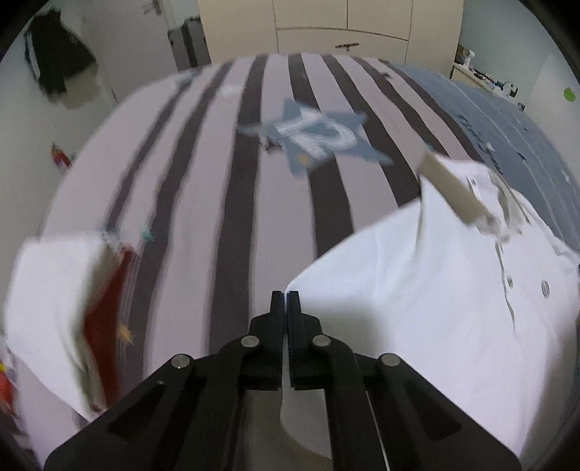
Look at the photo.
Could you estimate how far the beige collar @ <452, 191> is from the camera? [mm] 198 mm.
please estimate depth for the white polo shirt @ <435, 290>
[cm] 16.4 cm.
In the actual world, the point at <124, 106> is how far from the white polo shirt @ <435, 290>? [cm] 85.1 cm.
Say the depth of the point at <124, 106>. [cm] 47.6 cm.
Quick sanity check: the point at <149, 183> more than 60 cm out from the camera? Nope.
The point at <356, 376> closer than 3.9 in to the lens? Yep.
